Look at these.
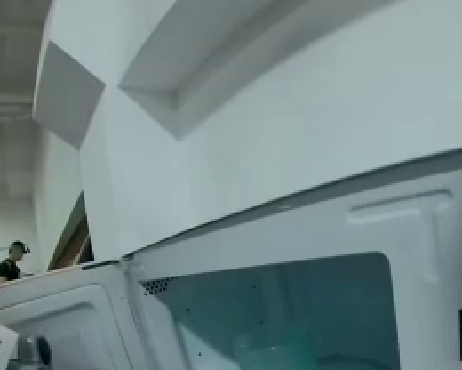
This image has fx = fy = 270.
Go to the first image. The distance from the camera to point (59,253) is 2512 millimeters.
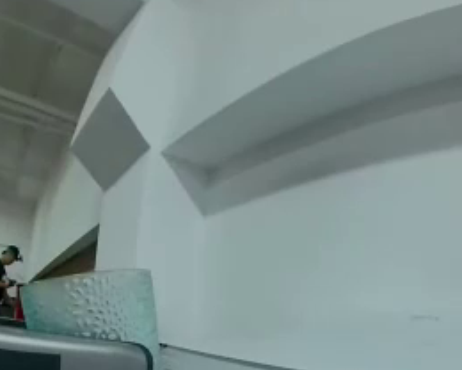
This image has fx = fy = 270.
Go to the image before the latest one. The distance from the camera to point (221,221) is 166 millimeters.
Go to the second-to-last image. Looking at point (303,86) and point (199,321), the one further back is point (303,86).
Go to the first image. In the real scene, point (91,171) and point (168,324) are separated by 652 millimeters, point to point.
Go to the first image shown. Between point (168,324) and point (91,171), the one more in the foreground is point (168,324).
